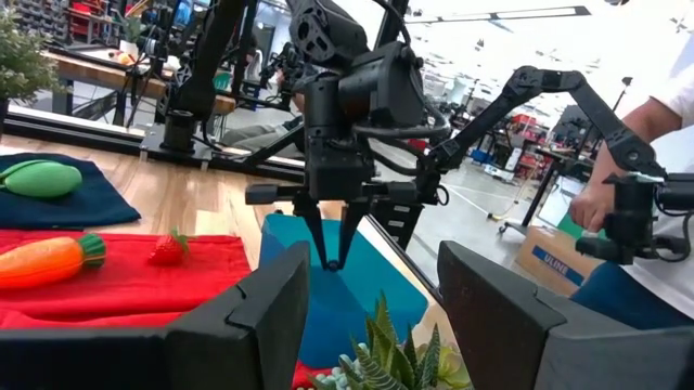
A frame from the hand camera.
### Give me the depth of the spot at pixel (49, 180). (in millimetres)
413 millimetres

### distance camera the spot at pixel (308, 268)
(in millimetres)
96 millimetres

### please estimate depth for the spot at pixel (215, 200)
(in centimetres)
58.3 centimetres

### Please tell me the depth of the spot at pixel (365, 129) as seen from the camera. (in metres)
0.338 metres

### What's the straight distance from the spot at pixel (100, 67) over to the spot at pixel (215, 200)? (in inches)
61.0 inches

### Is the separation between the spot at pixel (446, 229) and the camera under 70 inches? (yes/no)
No

